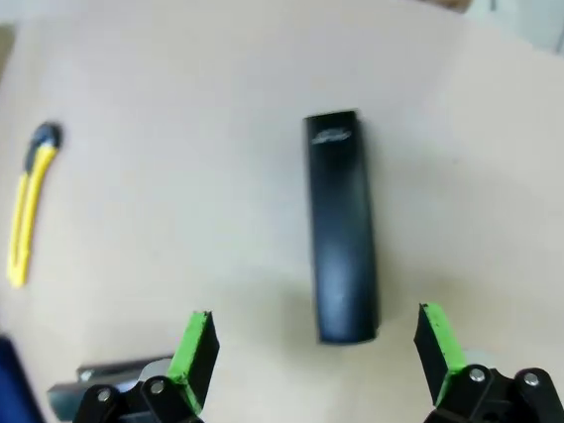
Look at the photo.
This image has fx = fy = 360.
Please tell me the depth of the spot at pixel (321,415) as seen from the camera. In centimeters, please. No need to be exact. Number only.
21
